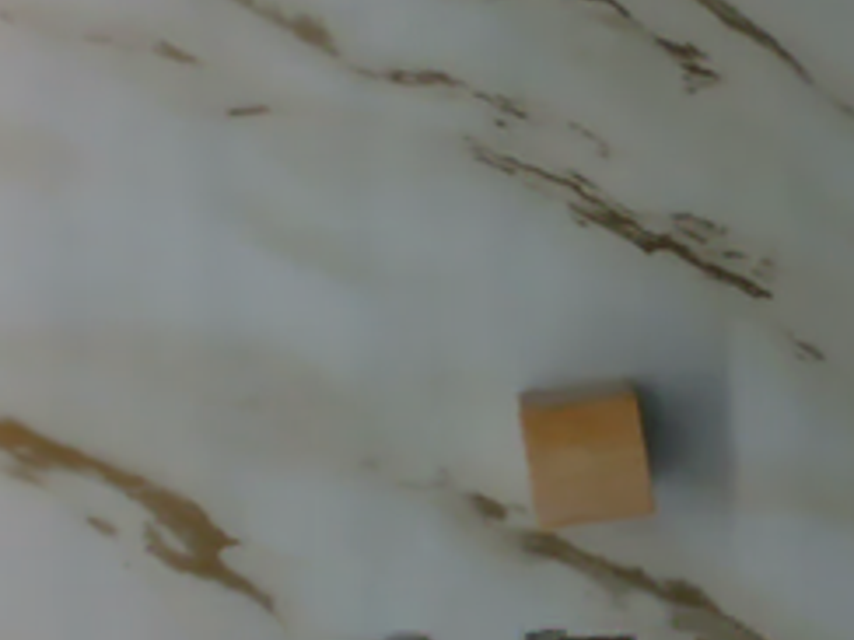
Tell me if the block at (579,424) would slide into a 4.7 cm opening without touching the sides. yes
